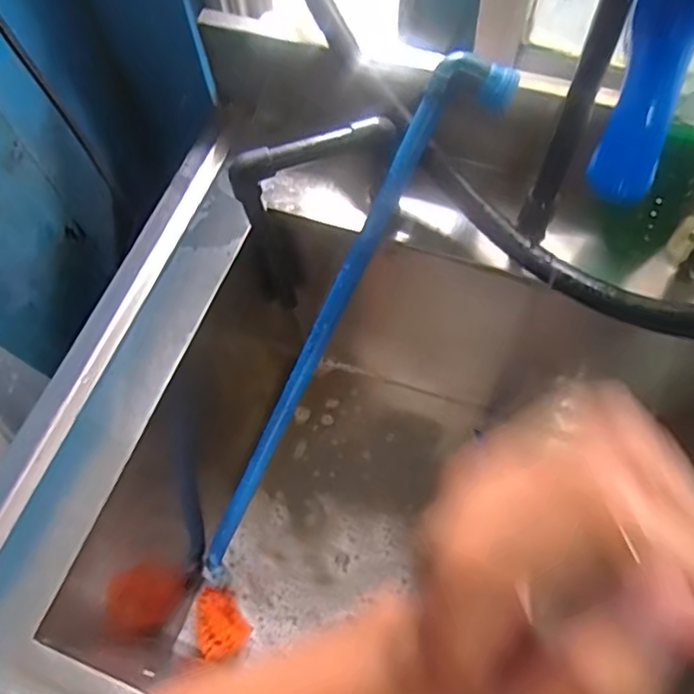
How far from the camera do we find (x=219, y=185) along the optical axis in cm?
62.9

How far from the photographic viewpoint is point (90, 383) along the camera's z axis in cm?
53.8

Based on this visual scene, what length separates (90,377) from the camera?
1.767 feet

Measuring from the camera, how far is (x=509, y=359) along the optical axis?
86.7 centimetres

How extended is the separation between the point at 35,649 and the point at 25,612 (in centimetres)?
2.8

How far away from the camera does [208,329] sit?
0.642 meters

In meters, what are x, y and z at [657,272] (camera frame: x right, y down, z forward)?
(0.292, -0.070, 0.573)

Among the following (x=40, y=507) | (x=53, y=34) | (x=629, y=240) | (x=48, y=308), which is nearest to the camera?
(x=40, y=507)

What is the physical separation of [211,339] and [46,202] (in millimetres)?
246

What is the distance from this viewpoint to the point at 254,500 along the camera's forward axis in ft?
2.665

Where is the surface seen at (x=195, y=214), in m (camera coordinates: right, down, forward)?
(-0.151, -0.132, 0.606)

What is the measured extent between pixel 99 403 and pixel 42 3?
43.4cm

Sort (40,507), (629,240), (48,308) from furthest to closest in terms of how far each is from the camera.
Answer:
(48,308) > (629,240) > (40,507)

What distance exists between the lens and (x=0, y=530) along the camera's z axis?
489 mm

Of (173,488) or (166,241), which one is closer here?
(166,241)

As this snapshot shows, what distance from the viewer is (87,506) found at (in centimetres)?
49.1

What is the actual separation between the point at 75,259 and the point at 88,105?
183 millimetres

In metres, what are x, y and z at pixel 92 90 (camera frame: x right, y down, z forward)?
(-0.300, -0.302, 0.717)

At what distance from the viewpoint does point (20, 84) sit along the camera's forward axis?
23.48 inches

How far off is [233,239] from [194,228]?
43mm

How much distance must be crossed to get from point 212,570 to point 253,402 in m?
0.211

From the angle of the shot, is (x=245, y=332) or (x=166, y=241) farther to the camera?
(x=245, y=332)
